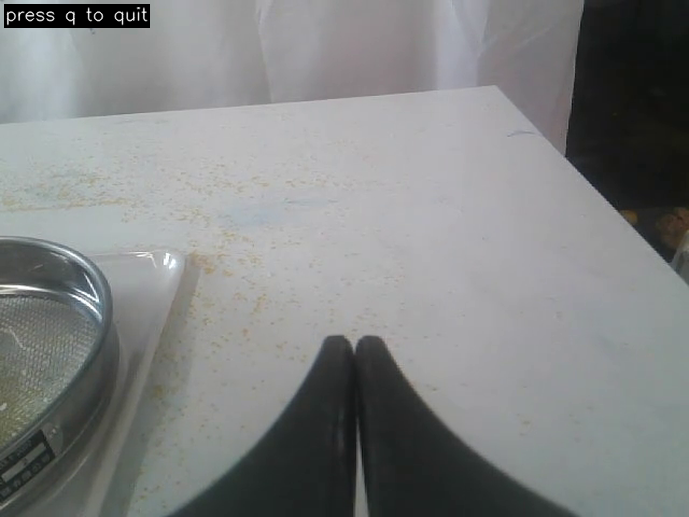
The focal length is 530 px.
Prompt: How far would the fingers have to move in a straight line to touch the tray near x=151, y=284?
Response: ~12.7 in.

